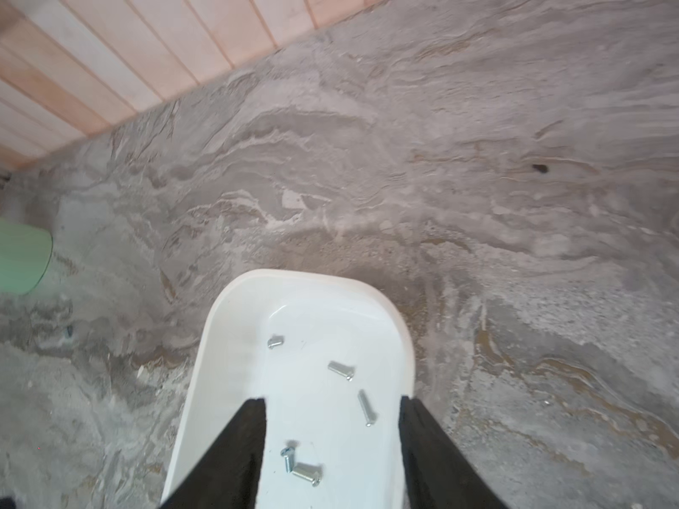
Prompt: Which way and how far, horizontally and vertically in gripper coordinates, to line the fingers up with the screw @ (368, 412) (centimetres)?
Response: right 2.7 centimetres, down 12.6 centimetres

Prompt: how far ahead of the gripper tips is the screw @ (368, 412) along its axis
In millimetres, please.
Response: 90 millimetres

